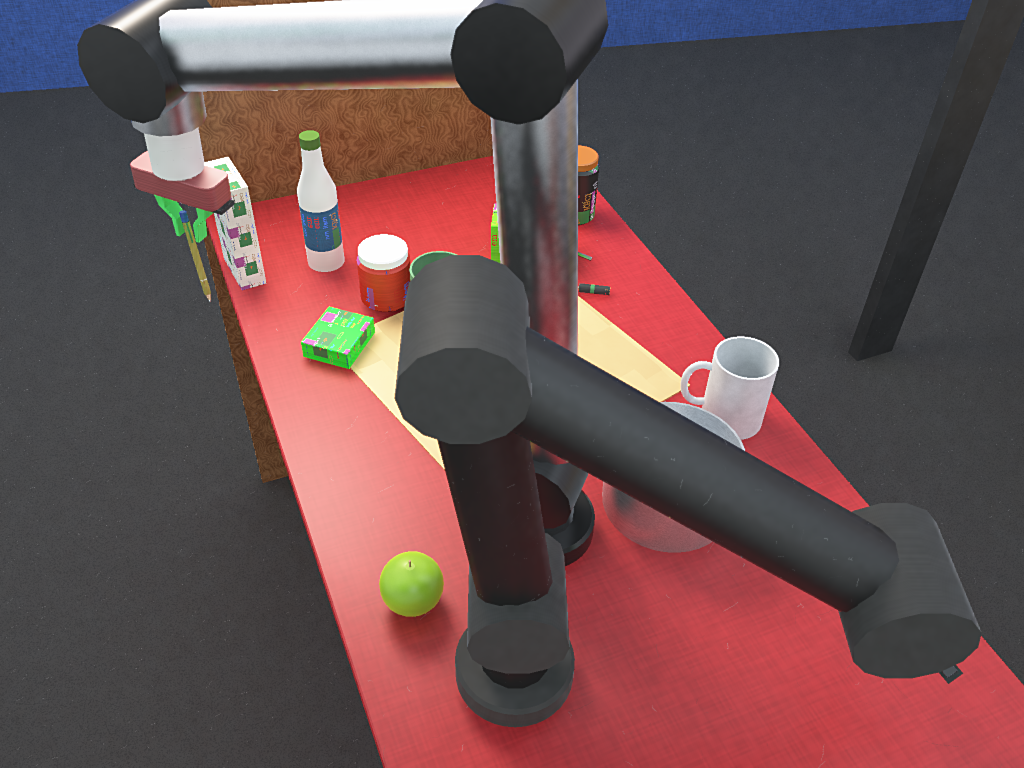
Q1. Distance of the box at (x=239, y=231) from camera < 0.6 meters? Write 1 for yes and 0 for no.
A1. 0

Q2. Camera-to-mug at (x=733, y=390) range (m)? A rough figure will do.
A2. 1.3

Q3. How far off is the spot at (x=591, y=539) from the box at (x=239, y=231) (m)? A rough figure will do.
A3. 0.7

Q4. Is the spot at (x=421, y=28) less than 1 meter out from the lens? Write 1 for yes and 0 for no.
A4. 1

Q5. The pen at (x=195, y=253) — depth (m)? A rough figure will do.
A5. 1.1

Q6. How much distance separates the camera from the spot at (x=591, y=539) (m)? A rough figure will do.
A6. 1.2

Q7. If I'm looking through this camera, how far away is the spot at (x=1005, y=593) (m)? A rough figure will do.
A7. 2.0

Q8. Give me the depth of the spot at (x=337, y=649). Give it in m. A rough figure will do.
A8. 1.9

